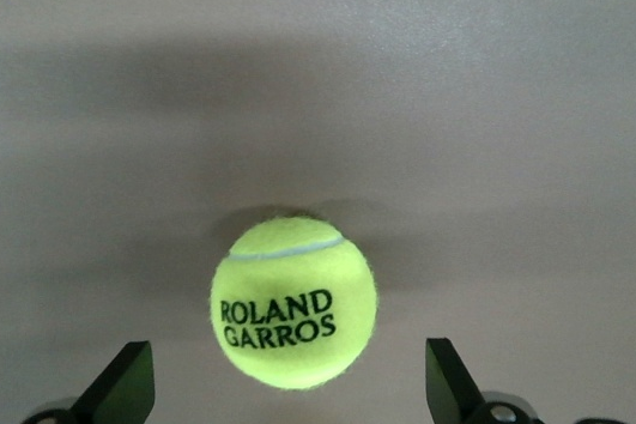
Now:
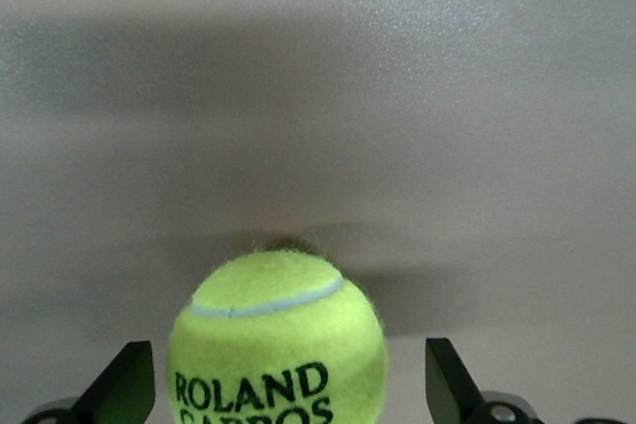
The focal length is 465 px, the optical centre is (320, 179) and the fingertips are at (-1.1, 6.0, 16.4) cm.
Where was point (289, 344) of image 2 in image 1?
[304, 276]
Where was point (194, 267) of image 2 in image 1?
[226, 234]
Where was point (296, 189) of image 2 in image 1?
[306, 172]
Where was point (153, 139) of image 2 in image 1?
[180, 137]
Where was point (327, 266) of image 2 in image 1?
[331, 228]
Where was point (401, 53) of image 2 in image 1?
[388, 68]
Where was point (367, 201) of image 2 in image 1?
[363, 181]
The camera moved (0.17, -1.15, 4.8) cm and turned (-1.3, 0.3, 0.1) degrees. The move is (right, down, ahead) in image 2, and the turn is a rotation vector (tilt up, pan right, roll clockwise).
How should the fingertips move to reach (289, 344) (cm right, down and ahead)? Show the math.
Match in image 1: (304, 276)
Lens distortion: small
Without the rotation = (304, 276) rotated by (1.3, -0.3, -0.1) degrees = (302, 265)
Parallax in y = 265 - 344 = -79 px
Pixels from centre = 265 - 179 = 86 px
Depth = (focal length * move down - pixels from centre * move ahead) / parallax = (465 * (-1.15) - 86 * 4.8) / (-79) = (-534.75 - 412.8) / (-79) = -947.55 / (-79) = 12.0 cm
Right of the camera = (x - centre x) * depth / focal length = (289 - 320) * 12.0 / 465 = -0.8 cm
Down from the camera = (y - centre y) * depth / focal length = (344 - 179) * 12.0 / 465 = 4.3 cm
Offset = (right, down, depth) - fingertips = (-0.8, 4.3, 12.0) - (-1.1, 6.0, 16.4) = (0.3, -1.7, -4.4) cm
Between the fingers? no
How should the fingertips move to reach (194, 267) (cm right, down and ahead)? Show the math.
Match in image 1: (226, 234)
Lens distortion: small
Without the rotation = (226, 234) rotated by (1.3, -0.3, -0.1) degrees = (224, 224)
Parallax in y = 224 - 267 = -43 px
Pixels from centre = 224 - 179 = 45 px
Depth = (focal length * move down - pixels from centre * move ahead) / parallax = (465 * (-1.15) - 45 * 4.8) / (-43) = (-534.75 - 216) / (-43) = -750.75 / (-43) = 17.5 cm
Right of the camera = (x - centre x) * depth / focal length = (194 - 320) * 17.5 / 465 = -4.7 cm
Down from the camera = (y - centre y) * depth / focal length = (267 - 179) * 17.5 / 465 = 3.3 cm
Offset = (right, down, depth) - fingertips = (-4.7, 3.3, 17.5) - (-1.1, 6.0, 16.4) = (-3.6, -2.7, 1.1) cm
Between the fingers? no
